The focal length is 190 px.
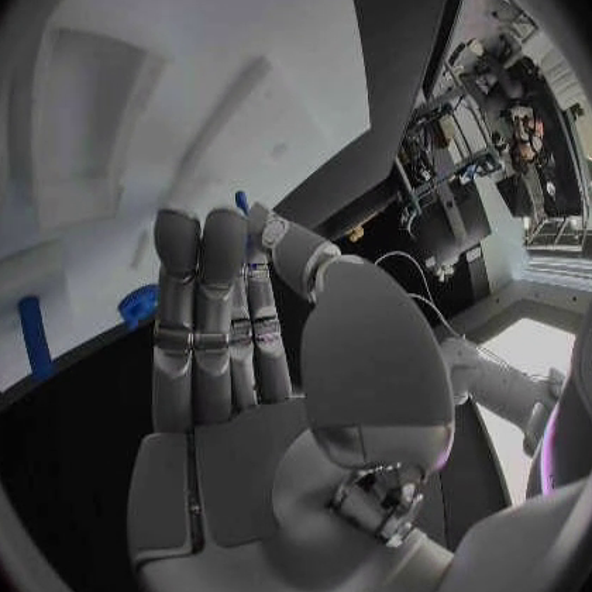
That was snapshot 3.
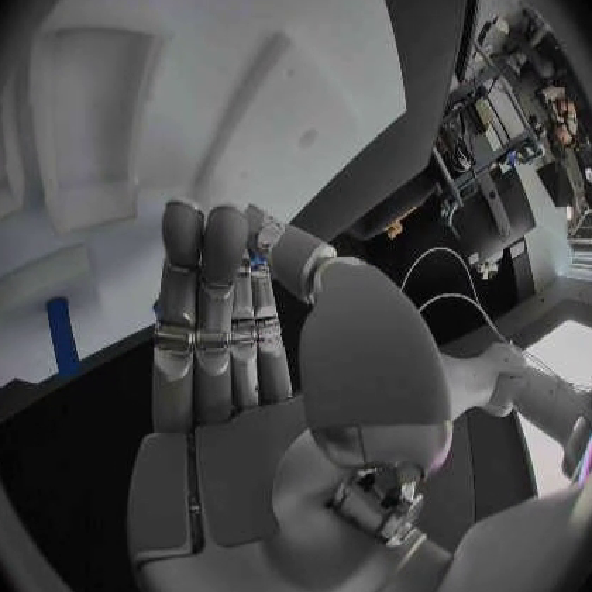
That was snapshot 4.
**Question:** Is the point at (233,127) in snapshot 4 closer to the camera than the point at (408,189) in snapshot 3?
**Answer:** yep

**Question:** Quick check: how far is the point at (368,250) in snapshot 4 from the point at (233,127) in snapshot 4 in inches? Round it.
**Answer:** about 125 inches

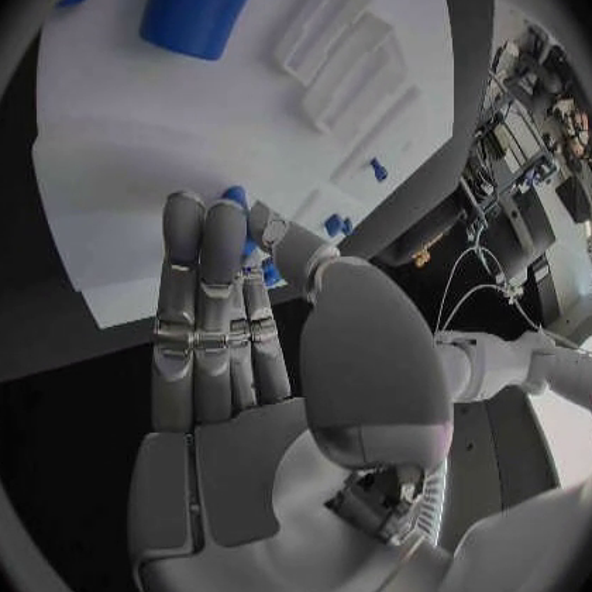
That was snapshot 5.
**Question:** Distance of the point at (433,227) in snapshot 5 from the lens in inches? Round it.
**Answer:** about 46 inches

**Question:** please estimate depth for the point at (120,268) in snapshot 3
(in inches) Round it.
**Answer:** about 5 inches

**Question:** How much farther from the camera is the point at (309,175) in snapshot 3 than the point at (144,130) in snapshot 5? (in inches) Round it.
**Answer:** 6 inches

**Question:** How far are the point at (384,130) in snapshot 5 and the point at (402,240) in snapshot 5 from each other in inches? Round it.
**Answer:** about 55 inches

